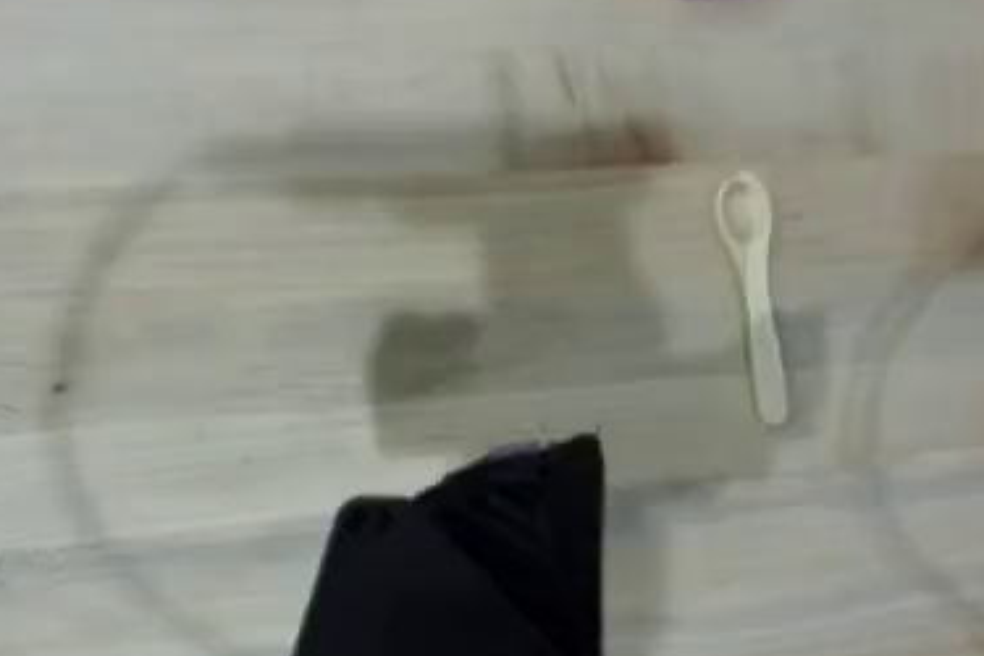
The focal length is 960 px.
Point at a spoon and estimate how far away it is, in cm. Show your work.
Pixel: (746, 211)
Edges: (740, 174), (759, 414)
Size in pixels = sqrt((759 - 740)**2 + (414 - 174)**2) = 241 px
True size ~ 10.5 cm
Distance = focal length * true size / size in pixels = 960 * 10.5 / 241 = 41.8 cm
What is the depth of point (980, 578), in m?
0.46
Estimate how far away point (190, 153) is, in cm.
36.5
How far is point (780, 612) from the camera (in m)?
0.45
